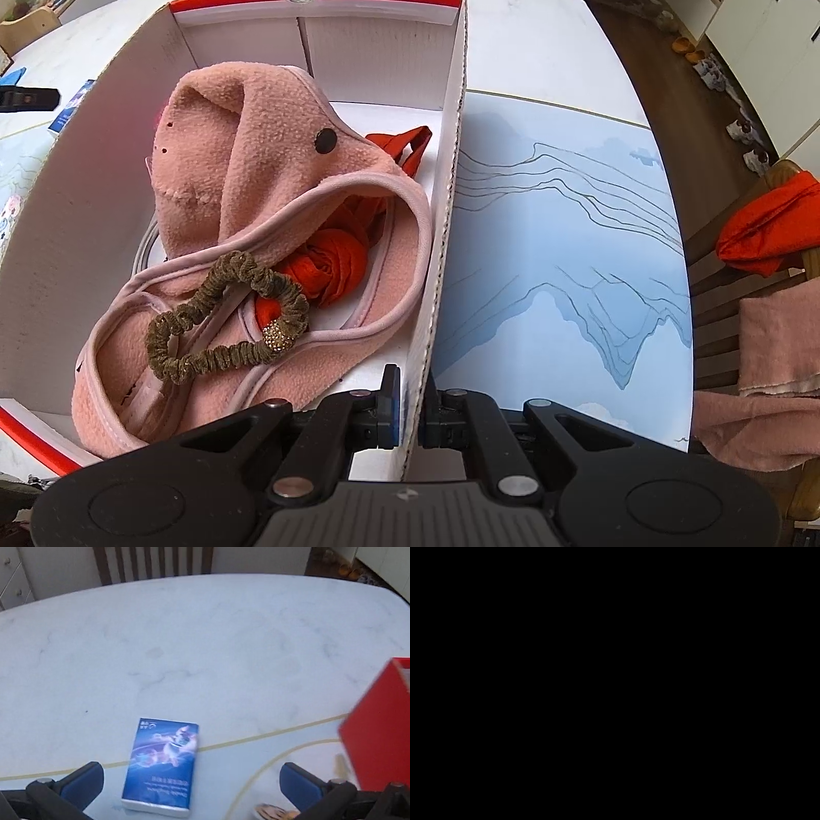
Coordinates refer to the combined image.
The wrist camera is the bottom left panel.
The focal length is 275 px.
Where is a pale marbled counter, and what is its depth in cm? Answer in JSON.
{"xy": [182, 642], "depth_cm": 31.6}
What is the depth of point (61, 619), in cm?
34.4
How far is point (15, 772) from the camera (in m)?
0.21
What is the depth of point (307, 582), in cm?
42.0
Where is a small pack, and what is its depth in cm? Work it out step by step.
Location: (163, 763)
Endpoints: (129, 763), (193, 771)
Size in the image = √((193 - 129)² + (771 - 763)²) = 64 px
Actual size ≈ 4.8 cm
Distance = focal length · actual size / size in the image = 275 · 4.8 / 64 = 20.6 cm
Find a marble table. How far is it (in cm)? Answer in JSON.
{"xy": [200, 642], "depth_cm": 31.7}
